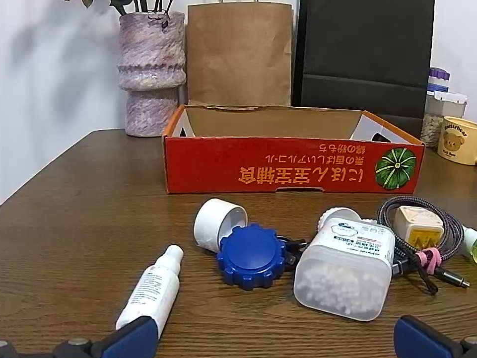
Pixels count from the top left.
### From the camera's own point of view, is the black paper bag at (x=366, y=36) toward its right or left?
right

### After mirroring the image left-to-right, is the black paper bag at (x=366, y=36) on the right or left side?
left

